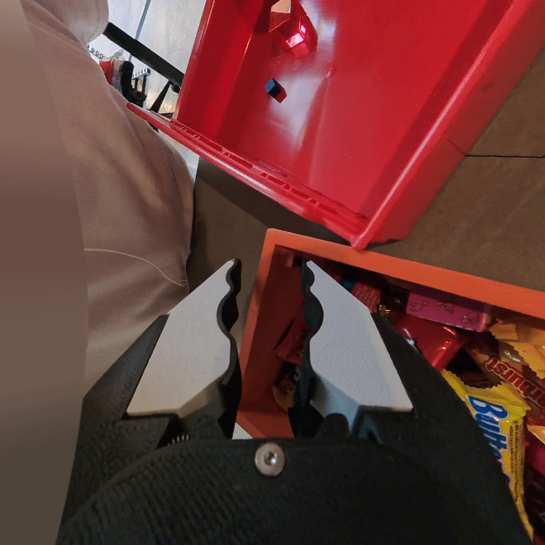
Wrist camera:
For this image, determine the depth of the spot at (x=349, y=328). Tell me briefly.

Estimated at 8.6 cm.

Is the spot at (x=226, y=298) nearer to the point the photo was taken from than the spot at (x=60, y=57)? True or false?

True

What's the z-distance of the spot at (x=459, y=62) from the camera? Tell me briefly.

17.5 cm, roughly.

